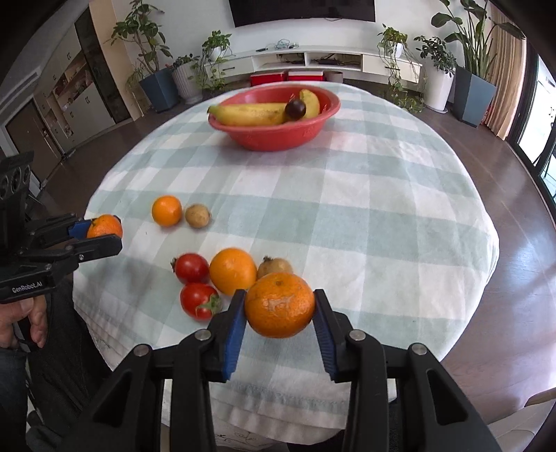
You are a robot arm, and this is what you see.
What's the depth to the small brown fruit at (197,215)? 21 centimetres
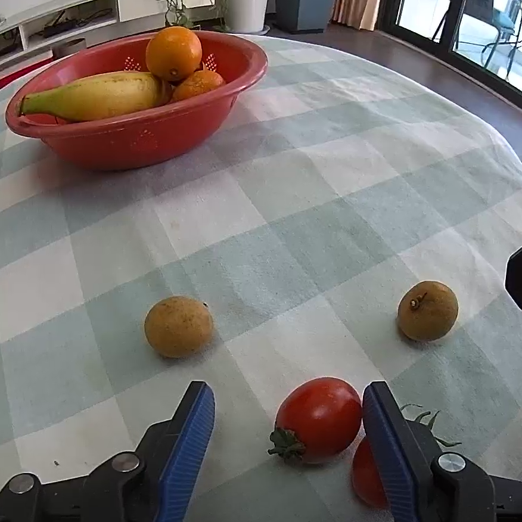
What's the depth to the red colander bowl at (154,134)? 19 centimetres
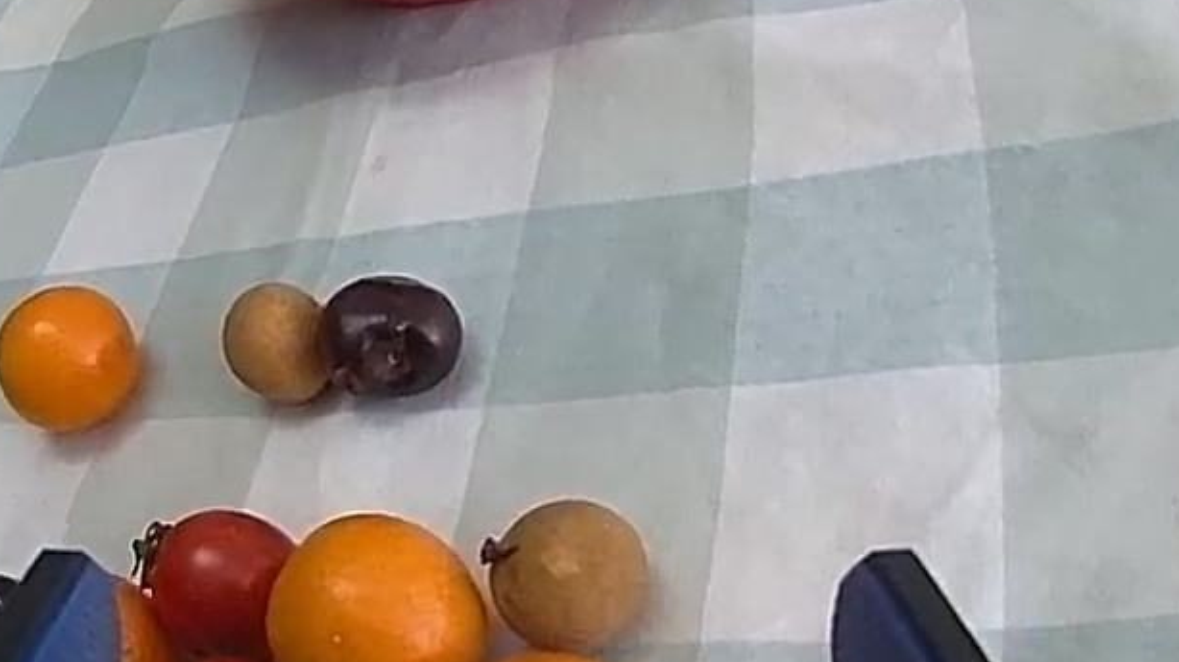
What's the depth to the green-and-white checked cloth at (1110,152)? 22 centimetres
